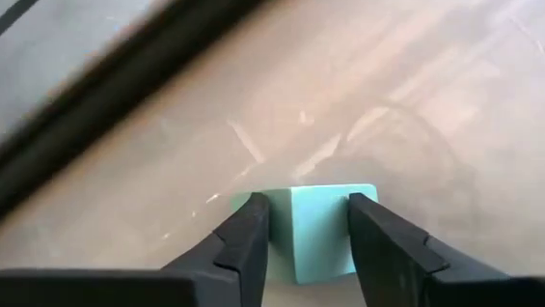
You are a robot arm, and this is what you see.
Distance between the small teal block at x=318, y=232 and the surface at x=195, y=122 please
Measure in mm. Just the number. 57
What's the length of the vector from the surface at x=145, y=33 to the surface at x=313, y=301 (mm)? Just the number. 113
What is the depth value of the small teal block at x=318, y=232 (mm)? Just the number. 99
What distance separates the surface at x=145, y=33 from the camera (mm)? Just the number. 116
